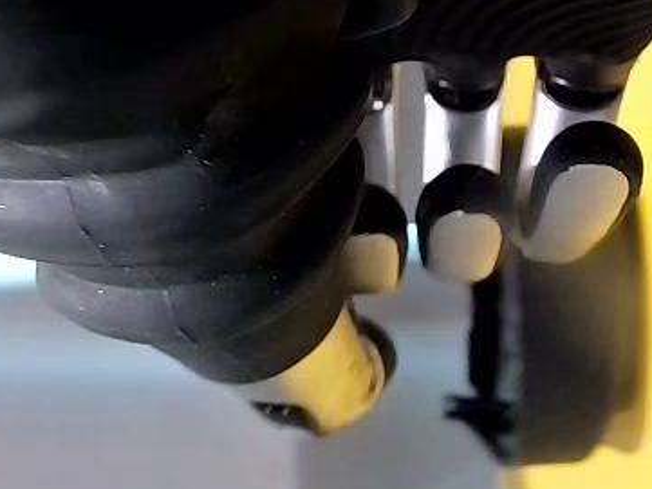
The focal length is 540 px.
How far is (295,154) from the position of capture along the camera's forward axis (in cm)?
6.7

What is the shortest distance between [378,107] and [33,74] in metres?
0.084

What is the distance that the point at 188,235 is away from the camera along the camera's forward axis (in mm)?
68

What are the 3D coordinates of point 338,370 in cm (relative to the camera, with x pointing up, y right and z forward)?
(-2.8, 0.3, 11.8)

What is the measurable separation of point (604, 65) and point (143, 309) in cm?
9.1

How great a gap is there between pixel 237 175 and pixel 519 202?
0.288 feet

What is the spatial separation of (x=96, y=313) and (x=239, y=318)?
21 millimetres

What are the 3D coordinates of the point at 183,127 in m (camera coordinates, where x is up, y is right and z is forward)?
(0.012, -0.014, 0.057)

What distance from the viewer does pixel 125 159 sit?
0.195 feet

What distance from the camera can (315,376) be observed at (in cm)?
11.5

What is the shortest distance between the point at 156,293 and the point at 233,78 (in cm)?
3.5

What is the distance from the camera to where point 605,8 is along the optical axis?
8.2 cm

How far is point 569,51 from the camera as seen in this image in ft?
0.305

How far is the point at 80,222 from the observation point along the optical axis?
0.065m

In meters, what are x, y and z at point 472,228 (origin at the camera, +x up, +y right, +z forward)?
(0.004, 0.034, 0.126)

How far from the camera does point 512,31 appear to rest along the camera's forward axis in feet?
0.282

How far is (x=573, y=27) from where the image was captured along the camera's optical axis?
3.39 inches
